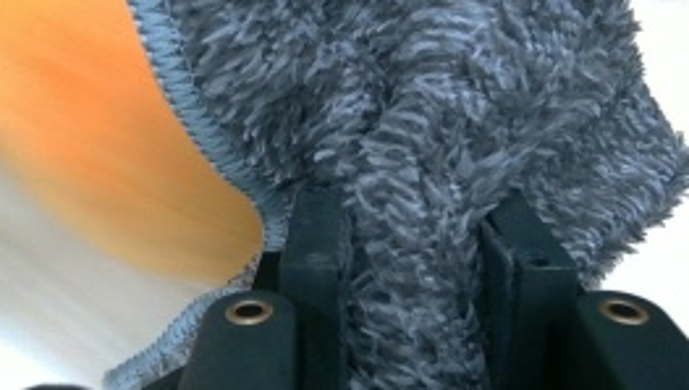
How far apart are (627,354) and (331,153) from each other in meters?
0.048

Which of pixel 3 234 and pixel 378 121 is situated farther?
pixel 3 234

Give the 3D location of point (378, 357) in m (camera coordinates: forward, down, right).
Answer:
(0.080, 0.023, 0.005)

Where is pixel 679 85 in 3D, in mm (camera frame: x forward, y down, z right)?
(263, -52, 158)

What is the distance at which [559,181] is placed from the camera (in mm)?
107

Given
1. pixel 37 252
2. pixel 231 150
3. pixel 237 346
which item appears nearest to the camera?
pixel 237 346

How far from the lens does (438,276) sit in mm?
81

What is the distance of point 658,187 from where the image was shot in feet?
0.376

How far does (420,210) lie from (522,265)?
0.017 meters

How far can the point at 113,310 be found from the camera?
0.656ft

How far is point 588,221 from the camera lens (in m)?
0.107

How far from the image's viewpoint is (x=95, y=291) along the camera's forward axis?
0.660 ft

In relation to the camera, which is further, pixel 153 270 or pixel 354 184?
pixel 153 270

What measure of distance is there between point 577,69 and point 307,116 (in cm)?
4.5

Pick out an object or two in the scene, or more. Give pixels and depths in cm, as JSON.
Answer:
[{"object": "grey cloth", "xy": [417, 106], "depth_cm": 8.3}]

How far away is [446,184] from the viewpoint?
3.35 inches

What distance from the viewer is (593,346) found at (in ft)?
0.207
